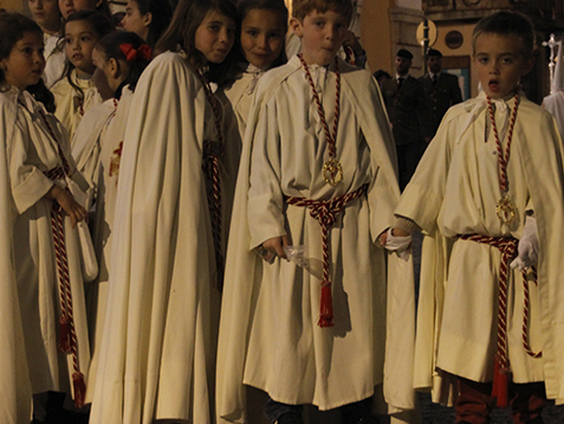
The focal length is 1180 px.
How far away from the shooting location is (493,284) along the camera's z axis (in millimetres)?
4189

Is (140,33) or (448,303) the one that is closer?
(448,303)

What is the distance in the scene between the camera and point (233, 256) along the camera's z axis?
4.34 meters

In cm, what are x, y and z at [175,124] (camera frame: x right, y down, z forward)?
(-39, -32, 434)

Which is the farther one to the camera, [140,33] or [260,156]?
[140,33]

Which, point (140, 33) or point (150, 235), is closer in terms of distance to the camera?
point (150, 235)

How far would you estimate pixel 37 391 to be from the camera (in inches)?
179

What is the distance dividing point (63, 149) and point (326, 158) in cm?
110

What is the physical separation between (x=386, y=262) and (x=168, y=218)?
82 centimetres

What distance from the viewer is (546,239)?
4140 mm

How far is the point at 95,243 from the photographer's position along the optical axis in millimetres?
4817

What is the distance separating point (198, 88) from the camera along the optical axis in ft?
14.5

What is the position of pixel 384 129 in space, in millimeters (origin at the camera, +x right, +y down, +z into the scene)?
(386, -309, 4428)

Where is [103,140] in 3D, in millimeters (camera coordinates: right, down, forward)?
(-756, -303, 4981)

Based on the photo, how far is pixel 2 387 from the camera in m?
4.35

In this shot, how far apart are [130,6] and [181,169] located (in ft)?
4.43

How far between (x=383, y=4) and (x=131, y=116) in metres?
19.3

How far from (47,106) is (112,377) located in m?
1.25

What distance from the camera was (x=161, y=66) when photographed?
4.38 metres

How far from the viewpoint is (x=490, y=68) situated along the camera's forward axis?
4266mm

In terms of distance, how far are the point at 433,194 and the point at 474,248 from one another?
25 cm
